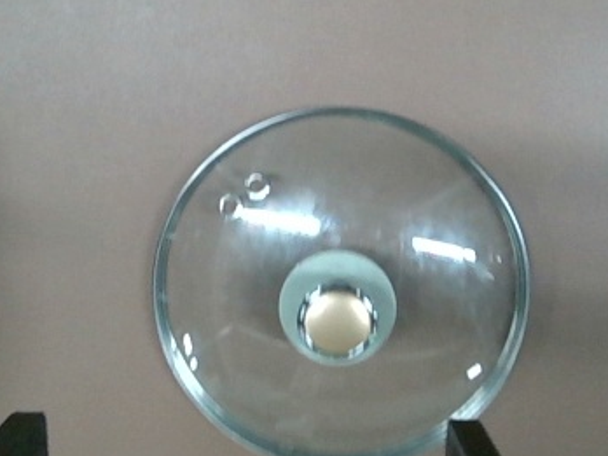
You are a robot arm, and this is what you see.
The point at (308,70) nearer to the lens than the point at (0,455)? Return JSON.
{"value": false}
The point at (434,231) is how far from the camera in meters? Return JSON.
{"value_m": 0.432}
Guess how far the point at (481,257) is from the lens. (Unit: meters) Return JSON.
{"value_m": 0.435}
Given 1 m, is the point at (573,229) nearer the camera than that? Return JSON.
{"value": true}
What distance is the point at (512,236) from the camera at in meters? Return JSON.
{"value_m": 0.432}
